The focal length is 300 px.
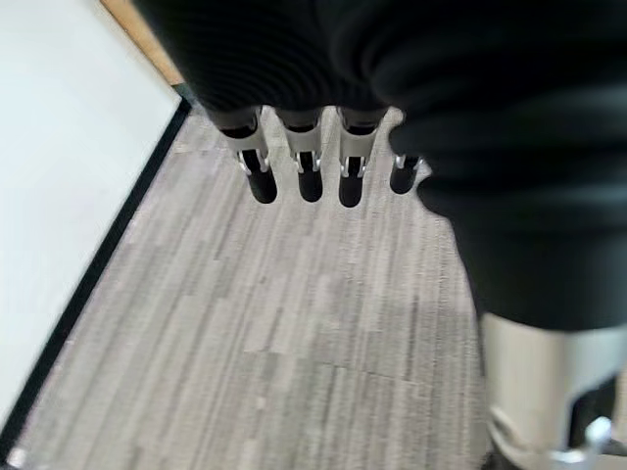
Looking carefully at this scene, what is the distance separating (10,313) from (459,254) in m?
0.78

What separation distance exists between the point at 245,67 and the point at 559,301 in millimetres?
83

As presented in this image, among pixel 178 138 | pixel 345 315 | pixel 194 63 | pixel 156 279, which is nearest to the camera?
pixel 194 63

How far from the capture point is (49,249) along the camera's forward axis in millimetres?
595

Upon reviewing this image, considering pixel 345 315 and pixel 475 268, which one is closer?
pixel 475 268

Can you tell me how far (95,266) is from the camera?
67.3cm

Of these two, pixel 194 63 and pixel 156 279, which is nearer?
pixel 194 63

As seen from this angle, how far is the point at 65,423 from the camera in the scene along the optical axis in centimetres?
52.6

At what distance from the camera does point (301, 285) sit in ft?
1.69

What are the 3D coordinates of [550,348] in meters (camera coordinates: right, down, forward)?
(0.050, 0.023, 0.064)

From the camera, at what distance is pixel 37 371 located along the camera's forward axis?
57.4cm

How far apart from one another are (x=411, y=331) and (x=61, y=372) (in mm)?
681

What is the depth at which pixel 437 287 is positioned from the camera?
0.45 m

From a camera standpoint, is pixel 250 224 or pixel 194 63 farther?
pixel 250 224

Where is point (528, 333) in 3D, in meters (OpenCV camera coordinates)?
(0.046, 0.020, 0.065)

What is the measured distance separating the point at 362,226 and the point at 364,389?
26.6 cm

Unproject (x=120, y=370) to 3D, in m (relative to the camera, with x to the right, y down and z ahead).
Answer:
(-0.371, 0.234, 0.542)

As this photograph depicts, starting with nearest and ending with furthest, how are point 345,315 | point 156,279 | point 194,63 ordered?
point 194,63 < point 345,315 < point 156,279

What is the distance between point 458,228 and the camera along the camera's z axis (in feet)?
0.21

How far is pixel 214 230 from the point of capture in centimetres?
63.9

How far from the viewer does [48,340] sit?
0.60 metres

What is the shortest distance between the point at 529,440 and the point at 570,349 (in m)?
0.04

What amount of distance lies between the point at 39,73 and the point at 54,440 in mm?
687
